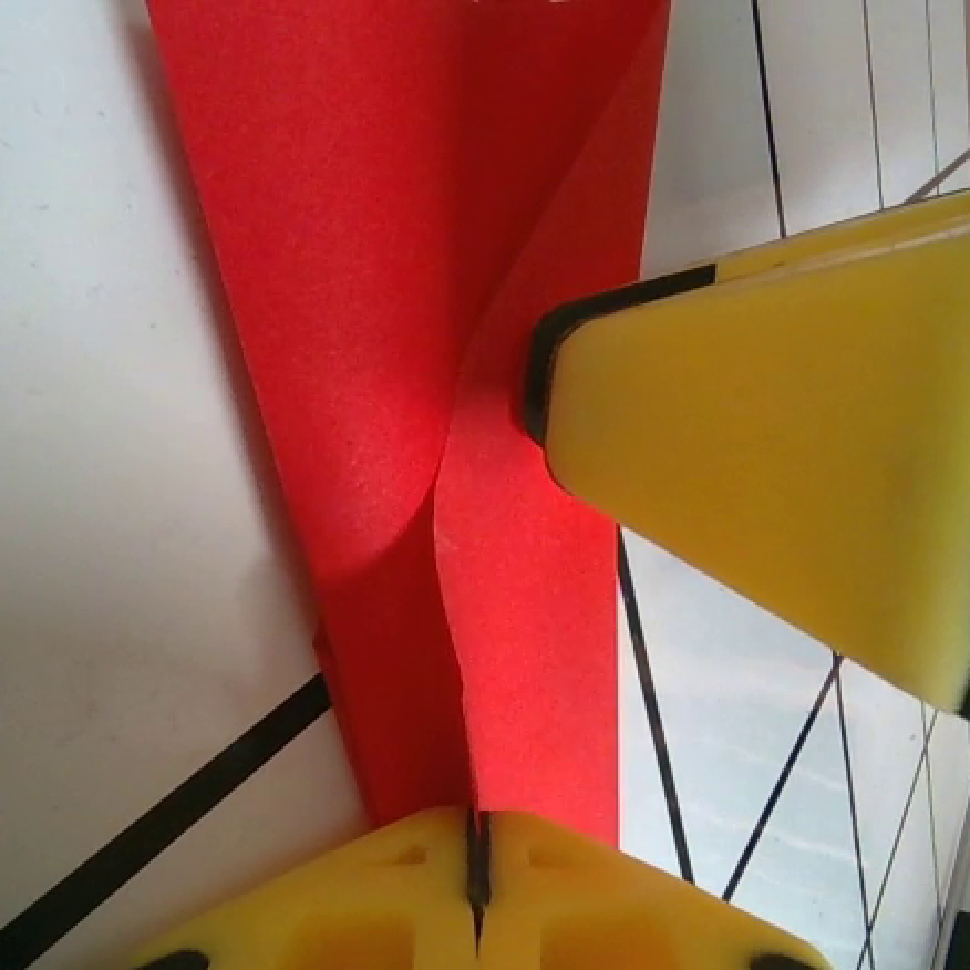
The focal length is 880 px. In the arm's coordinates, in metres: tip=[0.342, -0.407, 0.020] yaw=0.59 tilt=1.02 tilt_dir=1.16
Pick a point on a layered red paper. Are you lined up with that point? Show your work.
Layered red paper: at (421, 171)
Spot straight below the gripper: (412, 839)
Gap right in the picture ≈ -0.009 m
Gap up in the picture ≈ 0.071 m
Picture right, in the arm's axes = (cos(yaw), sin(yaw)) = (cos(0.59), sin(0.59)) = (0.831, 0.556)
Picture up, in the arm's axes = (-sin(yaw), cos(yaw)) = (-0.556, 0.831)
Move = gap right · picture right + gap up · picture up = -0.009 · (0.831, 0.556) + 0.071 · (-0.556, 0.831) = (-0.047, 0.054) m
New position = tip + move = (0.342, -0.407) + (-0.047, 0.054) = (0.295, -0.353) m
Distance to move = √((-0.047)² + 0.054²) = 0.072 m
Lined up (within 0.02 m)? 0.072 ≥ 0.02, so no
